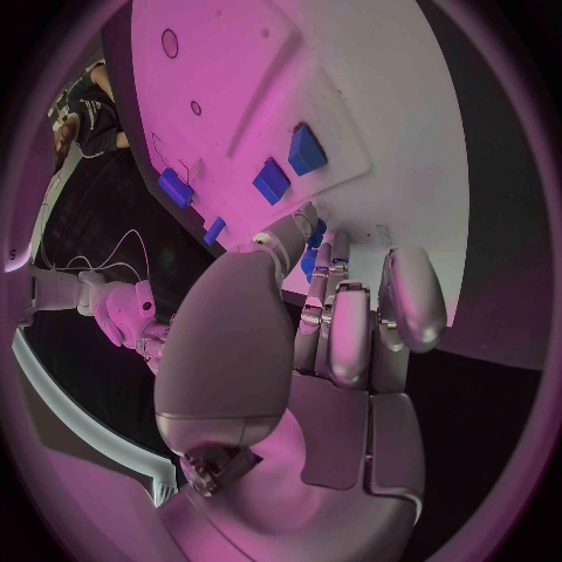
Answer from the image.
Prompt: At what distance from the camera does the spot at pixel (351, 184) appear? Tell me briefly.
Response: Somewhere near 0.093 metres.

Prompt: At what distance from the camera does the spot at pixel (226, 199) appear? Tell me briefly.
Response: Somewhere near 0.193 metres.

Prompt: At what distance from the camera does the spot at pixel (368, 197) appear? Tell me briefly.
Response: Somewhere near 0.092 metres.

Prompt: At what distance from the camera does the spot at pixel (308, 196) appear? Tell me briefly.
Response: Somewhere near 0.113 metres.

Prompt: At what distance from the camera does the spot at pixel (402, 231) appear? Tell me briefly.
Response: Somewhere near 0.093 metres.

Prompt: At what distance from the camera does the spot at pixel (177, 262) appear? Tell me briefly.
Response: Somewhere near 0.919 metres.

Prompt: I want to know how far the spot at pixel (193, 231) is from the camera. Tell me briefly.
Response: Approximately 0.452 metres.

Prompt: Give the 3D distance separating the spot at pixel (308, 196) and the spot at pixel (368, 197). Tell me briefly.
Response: Roughly 0.044 metres in a straight line.

